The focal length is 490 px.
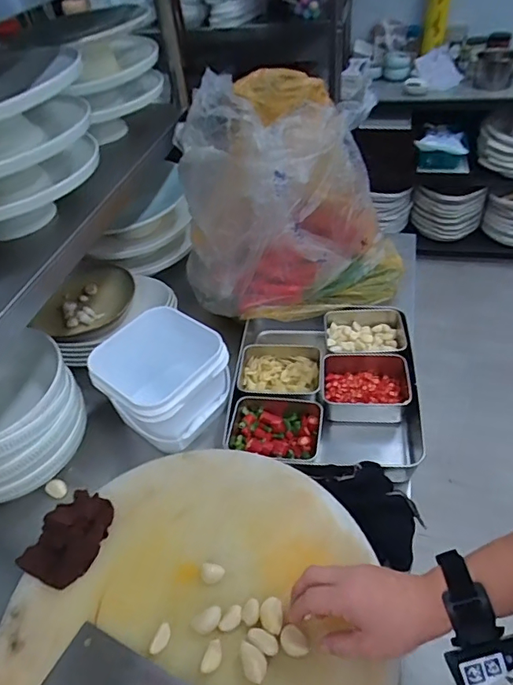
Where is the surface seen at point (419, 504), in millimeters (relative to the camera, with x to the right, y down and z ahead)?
(519, 514, 1542)

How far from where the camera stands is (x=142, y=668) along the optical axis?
0.493m

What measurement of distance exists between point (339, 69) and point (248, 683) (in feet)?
6.831

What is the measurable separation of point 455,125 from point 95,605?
7.458ft

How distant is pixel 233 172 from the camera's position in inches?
28.04

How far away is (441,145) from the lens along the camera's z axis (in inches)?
84.31

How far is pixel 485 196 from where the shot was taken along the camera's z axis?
224.1 centimetres

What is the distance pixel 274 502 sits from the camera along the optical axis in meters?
0.604

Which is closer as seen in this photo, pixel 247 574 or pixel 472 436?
pixel 247 574

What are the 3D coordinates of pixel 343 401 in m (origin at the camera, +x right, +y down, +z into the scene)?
(0.140, 0.094, 0.779)

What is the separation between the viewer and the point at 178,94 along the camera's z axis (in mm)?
1032

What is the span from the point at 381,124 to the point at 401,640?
2165 millimetres

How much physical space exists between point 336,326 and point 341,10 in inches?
52.42

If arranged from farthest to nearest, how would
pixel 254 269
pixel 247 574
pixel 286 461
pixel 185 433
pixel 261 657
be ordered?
1. pixel 254 269
2. pixel 185 433
3. pixel 286 461
4. pixel 247 574
5. pixel 261 657

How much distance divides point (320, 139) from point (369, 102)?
0.168 meters

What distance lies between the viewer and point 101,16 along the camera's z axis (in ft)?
3.151

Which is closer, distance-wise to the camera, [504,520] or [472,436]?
[504,520]

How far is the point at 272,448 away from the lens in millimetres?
733

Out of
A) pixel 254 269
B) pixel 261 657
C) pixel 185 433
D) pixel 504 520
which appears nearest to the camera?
pixel 261 657

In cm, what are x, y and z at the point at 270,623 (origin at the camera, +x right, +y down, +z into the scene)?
(1.4, 29.3, 50.5)

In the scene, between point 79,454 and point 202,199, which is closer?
point 202,199

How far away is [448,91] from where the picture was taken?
2.087 m

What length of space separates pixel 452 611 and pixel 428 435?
4.551 feet
